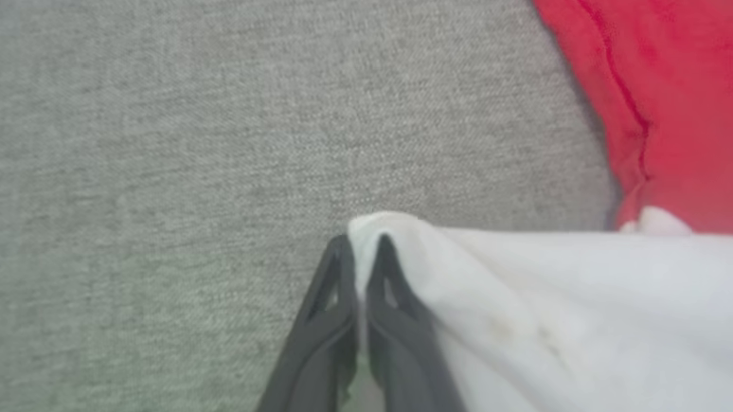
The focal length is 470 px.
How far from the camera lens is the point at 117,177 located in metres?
0.107

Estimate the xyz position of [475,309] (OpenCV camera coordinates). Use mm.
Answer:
(20, 19, 84)

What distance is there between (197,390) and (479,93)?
9.1cm

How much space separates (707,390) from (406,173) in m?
0.072

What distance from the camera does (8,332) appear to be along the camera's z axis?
0.095m

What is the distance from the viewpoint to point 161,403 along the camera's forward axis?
9.0 centimetres

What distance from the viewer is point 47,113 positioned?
0.114 m

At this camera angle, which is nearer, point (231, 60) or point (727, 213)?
point (727, 213)

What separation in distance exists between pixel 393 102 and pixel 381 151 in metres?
0.013

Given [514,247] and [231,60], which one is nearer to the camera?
[514,247]

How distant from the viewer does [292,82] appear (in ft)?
0.378

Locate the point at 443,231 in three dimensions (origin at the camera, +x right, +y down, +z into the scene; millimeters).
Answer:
(16, 5, 94)

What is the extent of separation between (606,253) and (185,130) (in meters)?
0.097

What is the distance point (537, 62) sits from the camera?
0.380ft

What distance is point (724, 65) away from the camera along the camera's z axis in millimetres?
110

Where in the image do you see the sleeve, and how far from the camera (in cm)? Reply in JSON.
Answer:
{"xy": [634, 340], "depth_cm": 8.5}

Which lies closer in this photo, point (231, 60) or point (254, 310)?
point (254, 310)

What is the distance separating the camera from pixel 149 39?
12.2cm
